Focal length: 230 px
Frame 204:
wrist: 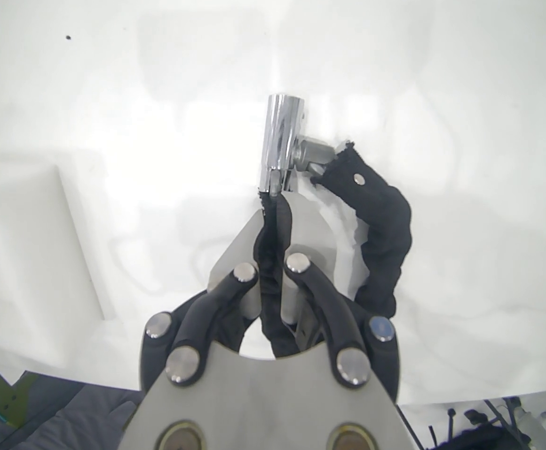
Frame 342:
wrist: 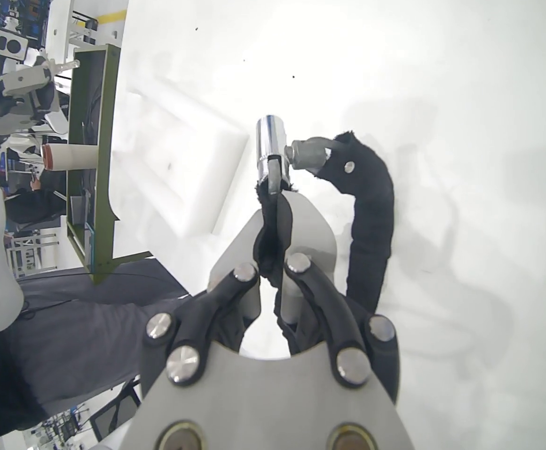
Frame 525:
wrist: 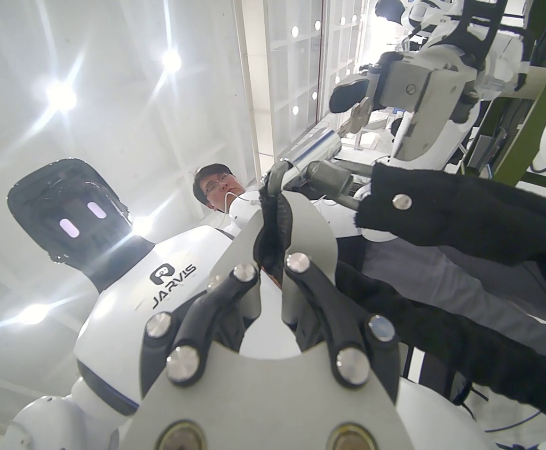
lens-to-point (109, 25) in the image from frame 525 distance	250.7 centimeters
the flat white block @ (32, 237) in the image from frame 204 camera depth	13.6 centimeters
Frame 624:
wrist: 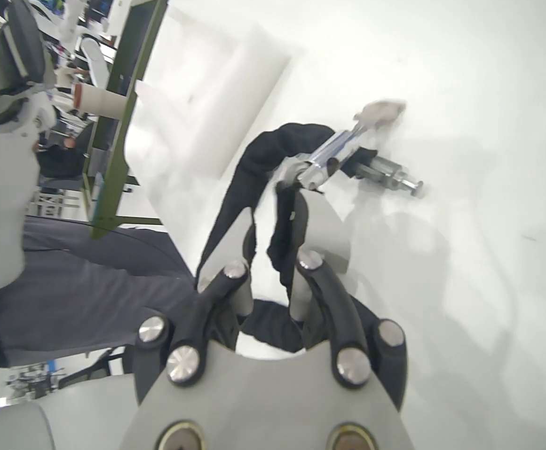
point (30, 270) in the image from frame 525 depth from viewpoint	277.8 centimeters
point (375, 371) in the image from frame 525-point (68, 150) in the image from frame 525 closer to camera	point (375, 371) in the image from frame 525
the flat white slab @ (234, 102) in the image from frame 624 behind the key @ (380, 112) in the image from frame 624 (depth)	7.2 centimeters
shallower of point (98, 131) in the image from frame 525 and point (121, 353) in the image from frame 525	point (121, 353) in the image from frame 525
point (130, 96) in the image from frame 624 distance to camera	54.8 centimeters
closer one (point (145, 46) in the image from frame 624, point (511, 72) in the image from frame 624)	point (511, 72) in the image from frame 624
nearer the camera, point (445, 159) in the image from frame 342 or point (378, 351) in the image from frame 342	point (378, 351) in the image from frame 342
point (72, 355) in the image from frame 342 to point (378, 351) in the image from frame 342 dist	85.5 centimeters
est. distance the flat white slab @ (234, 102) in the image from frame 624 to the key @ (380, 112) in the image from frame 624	13.9 centimeters
